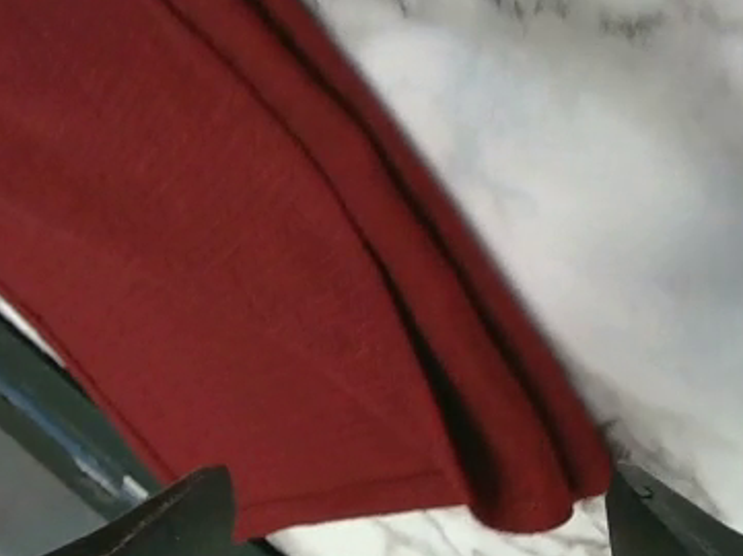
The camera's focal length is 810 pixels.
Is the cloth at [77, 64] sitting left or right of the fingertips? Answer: Left.
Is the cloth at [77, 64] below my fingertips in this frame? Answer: No.
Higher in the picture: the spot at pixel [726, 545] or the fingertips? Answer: The fingertips.
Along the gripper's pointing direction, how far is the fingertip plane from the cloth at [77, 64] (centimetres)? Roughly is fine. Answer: 13cm.
